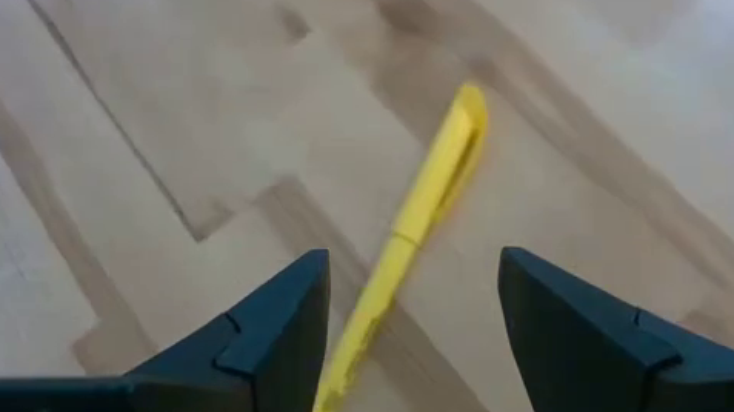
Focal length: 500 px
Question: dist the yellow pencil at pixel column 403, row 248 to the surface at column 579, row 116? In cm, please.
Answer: 8.4

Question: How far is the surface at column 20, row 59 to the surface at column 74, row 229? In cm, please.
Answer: 8.7

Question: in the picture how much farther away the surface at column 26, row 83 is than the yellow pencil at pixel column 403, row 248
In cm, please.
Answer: 4.4

